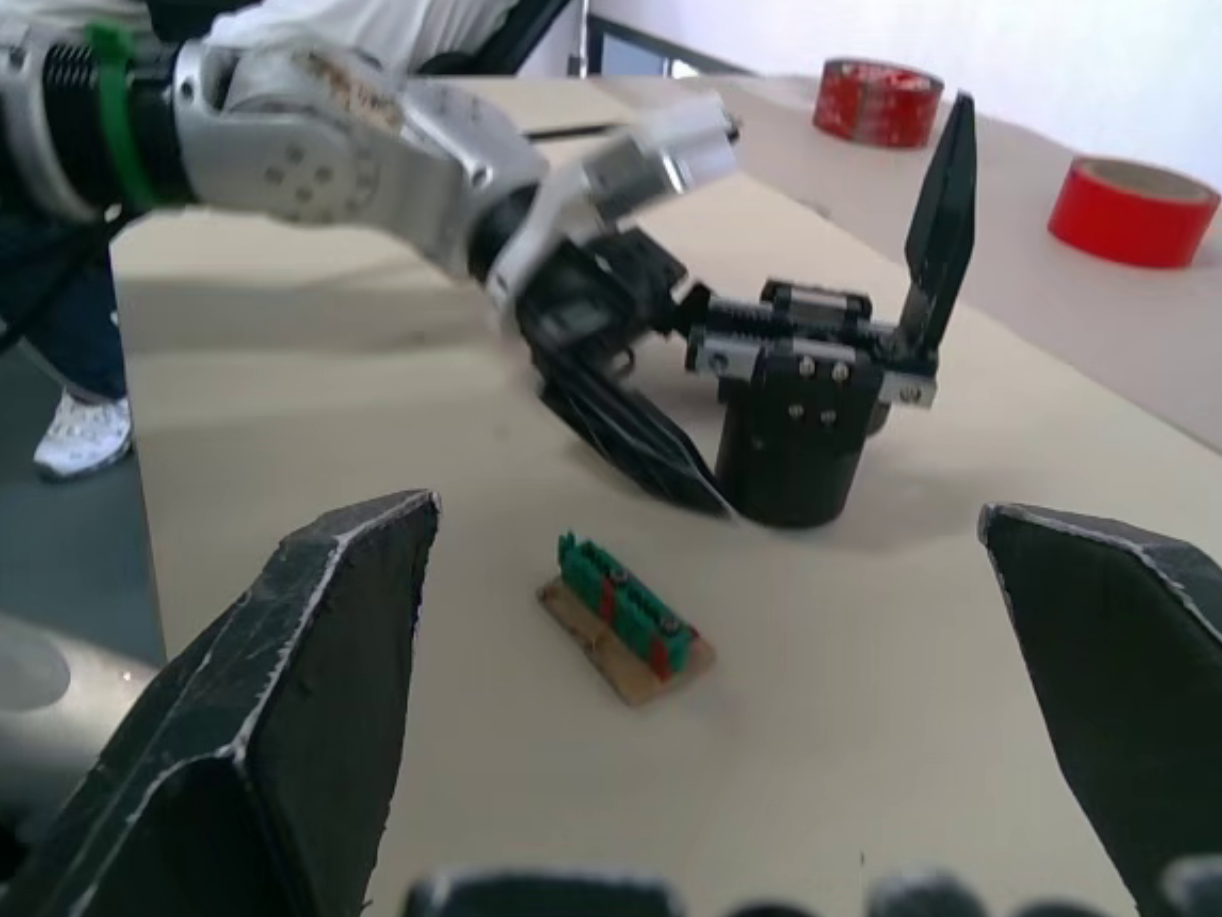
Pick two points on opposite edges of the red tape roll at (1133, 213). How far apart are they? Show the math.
Actual span ≈ 9.2 cm
Opposite edges: (1062, 189), (1201, 236)
Span in pixels = sqrt((1201 - 1062)^2 + (236 - 189)^2) = 147 px
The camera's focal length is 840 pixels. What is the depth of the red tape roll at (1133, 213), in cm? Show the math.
Distance = focal length * actual span / span in pixels = 840 * 9.2 / 147 = 52.6 cm
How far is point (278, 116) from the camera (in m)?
0.284
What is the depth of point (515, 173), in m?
0.305
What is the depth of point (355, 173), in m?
0.297
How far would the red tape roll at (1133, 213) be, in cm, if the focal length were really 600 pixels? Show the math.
Distance = focal length * actual span / span in pixels = 600 * 9.2 / 147 = 37.6 cm
